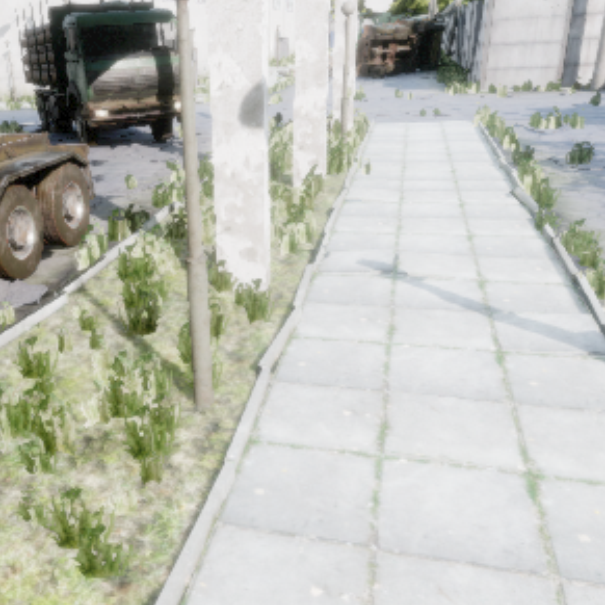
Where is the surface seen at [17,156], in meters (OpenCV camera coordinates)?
(-4.27, -2.17, 9.43)

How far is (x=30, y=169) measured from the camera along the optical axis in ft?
28.2

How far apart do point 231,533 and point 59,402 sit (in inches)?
65.0

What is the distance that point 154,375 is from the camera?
5731mm

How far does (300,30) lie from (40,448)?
408 inches

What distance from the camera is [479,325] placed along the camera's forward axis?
7.39 metres

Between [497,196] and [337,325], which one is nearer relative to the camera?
[337,325]

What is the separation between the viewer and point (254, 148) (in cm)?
765

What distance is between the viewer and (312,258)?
9480 millimetres

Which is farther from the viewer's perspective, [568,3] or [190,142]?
[568,3]

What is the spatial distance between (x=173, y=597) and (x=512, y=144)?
15486mm

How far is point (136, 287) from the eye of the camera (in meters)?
7.59

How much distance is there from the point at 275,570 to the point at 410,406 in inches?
86.4

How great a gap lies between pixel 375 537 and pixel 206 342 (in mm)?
2067

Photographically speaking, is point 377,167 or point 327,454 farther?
point 377,167

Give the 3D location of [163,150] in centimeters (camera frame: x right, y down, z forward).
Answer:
(-407, -432, 1879)

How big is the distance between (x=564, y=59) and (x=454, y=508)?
96.5 feet

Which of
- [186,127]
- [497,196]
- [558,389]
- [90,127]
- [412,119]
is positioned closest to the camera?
[186,127]

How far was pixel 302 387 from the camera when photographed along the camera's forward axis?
19.8 ft

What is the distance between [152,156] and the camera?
1785cm

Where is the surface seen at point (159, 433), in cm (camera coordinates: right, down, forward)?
(-117, 106, 521)

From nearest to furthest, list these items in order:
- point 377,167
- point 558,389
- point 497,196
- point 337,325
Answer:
1. point 558,389
2. point 337,325
3. point 497,196
4. point 377,167

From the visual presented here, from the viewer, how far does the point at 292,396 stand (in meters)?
5.88
